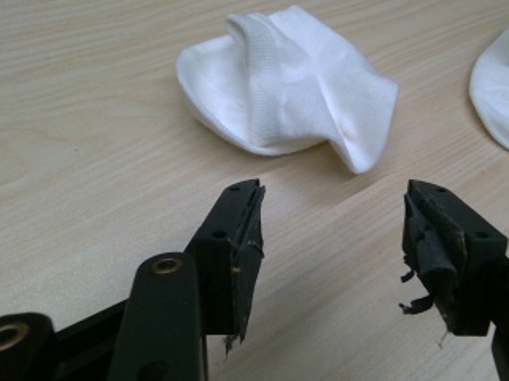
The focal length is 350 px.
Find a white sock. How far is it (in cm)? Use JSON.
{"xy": [285, 89], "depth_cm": 15.3}
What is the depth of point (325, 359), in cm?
11.8
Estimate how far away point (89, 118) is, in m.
0.15
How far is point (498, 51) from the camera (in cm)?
22.1
